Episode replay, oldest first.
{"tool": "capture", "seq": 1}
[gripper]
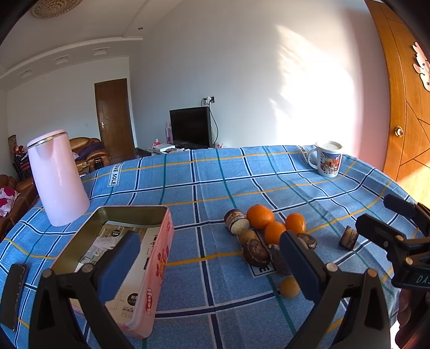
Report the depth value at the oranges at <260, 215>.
about 10 in
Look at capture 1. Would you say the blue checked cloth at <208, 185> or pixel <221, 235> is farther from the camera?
the blue checked cloth at <208, 185>
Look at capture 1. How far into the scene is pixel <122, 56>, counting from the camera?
about 120 in
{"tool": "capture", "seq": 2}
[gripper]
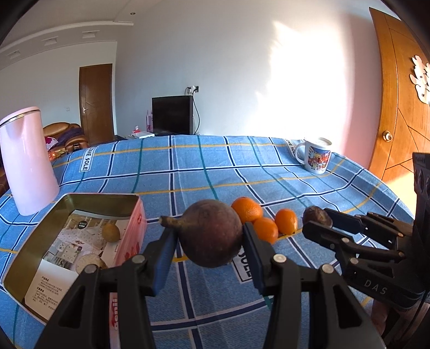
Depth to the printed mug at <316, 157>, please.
about 16 in
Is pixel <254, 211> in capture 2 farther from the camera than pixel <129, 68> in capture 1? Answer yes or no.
no
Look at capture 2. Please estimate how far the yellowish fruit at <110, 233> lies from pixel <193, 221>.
about 6 in
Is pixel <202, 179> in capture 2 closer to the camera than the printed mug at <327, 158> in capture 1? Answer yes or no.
yes
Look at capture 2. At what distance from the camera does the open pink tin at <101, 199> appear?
about 8 in
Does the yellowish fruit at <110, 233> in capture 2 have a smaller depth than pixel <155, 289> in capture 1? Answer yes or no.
no
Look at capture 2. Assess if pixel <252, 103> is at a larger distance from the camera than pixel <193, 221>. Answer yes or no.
yes
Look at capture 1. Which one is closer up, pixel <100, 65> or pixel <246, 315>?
pixel <246, 315>
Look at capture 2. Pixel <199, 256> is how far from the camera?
about 4 in
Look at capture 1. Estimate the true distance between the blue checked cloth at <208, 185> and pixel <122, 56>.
about 186 in
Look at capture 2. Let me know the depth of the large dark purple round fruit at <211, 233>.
about 4 in
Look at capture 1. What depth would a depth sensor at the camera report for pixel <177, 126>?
about 80 in
